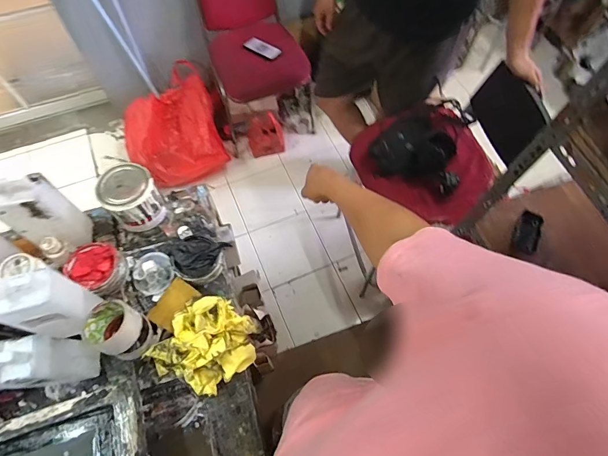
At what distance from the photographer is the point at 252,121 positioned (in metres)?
1.839

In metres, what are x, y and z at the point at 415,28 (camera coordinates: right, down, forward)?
(0.327, -0.584, 1.068)

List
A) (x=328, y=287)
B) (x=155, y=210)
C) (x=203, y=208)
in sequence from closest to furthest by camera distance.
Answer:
(x=155, y=210) < (x=203, y=208) < (x=328, y=287)

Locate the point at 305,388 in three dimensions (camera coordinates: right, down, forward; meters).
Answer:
(0.003, 0.309, 0.703)

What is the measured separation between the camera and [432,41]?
109.8 cm

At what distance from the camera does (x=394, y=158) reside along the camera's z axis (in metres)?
1.136

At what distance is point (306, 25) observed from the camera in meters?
1.984

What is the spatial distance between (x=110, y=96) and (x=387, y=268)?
201.1cm

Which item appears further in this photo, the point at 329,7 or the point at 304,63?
the point at 304,63

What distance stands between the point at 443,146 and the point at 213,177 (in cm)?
114.3

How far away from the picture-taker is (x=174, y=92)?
1868 millimetres

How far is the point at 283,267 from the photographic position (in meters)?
1.698

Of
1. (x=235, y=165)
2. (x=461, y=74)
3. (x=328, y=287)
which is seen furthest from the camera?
(x=461, y=74)

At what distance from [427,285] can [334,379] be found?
1.408ft

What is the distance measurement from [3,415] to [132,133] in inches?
52.89

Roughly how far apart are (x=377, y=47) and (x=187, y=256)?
35.15 inches

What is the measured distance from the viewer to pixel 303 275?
5.491ft

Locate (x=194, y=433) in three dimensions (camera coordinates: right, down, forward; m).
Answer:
(-0.202, 0.378, 0.674)

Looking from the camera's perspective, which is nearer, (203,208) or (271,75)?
(203,208)

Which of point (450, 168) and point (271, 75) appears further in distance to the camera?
point (271, 75)

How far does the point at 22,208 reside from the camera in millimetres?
648

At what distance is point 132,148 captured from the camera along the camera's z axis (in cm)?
173.3

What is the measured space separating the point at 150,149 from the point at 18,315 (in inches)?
50.67
